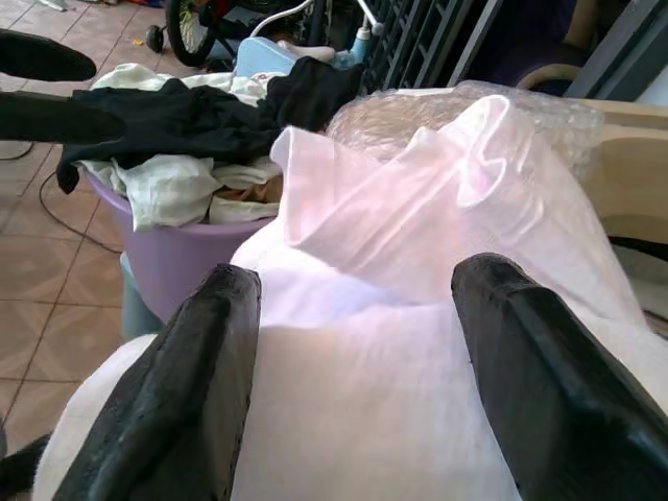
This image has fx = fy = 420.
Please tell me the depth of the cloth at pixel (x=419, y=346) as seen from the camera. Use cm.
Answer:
Depth: 9.7 cm.
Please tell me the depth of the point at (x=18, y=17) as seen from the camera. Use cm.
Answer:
Depth: 163.9 cm.
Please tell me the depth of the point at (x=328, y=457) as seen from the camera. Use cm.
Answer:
Depth: 8.1 cm.
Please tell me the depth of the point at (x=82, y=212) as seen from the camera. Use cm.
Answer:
Depth: 109.8 cm.
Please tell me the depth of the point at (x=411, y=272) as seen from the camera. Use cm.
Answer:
Depth: 11.9 cm.
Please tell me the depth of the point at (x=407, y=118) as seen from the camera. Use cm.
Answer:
Depth: 23.8 cm.
